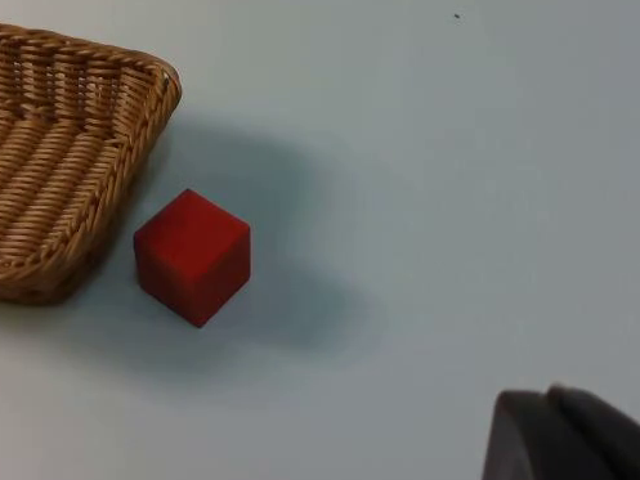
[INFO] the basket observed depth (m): 0.54
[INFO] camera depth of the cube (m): 0.43
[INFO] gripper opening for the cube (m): 0.07
